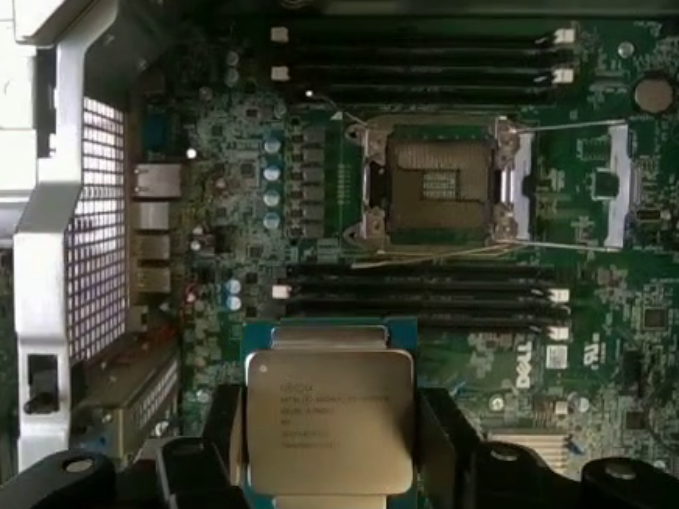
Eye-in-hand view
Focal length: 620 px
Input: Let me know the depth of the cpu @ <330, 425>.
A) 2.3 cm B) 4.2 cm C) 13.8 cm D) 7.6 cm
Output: C) 13.8 cm
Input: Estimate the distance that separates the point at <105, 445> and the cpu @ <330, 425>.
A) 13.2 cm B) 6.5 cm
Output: A) 13.2 cm
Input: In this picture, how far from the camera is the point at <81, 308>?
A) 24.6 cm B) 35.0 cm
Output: A) 24.6 cm
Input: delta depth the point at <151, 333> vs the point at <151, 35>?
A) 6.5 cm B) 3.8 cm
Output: A) 6.5 cm
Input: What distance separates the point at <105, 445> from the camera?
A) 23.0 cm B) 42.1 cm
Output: A) 23.0 cm
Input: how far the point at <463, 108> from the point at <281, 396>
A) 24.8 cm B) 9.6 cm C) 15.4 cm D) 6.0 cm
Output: A) 24.8 cm
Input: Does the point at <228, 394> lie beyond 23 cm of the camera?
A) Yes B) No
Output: B) No
